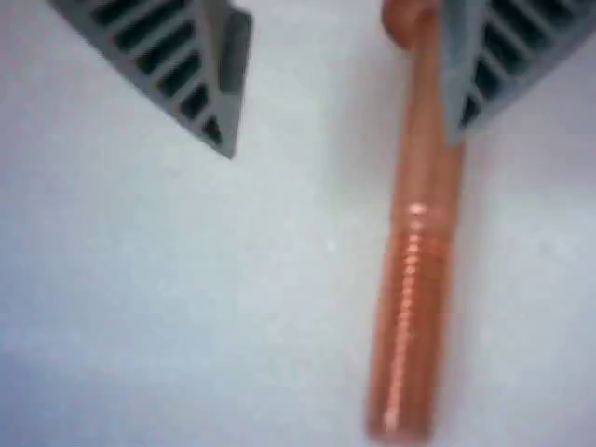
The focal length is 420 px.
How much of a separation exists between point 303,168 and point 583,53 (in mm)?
92

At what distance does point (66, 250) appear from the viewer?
14.4cm

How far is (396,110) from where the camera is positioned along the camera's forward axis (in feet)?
0.43

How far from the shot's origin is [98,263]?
14.7cm

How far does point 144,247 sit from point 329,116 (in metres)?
0.08

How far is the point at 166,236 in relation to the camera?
0.475 feet

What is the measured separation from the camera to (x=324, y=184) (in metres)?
0.14

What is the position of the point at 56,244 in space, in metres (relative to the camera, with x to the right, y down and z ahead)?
(-0.077, 0.009, 0.142)

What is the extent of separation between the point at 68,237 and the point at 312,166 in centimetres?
8.4

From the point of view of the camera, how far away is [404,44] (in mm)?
122

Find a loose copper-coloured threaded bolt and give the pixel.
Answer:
[413, 279]

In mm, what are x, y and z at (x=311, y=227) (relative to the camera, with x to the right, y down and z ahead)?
(8, 3, 148)

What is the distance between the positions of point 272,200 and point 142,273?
0.175ft

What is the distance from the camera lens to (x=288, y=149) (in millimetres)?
133

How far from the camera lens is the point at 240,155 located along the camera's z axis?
0.13 meters
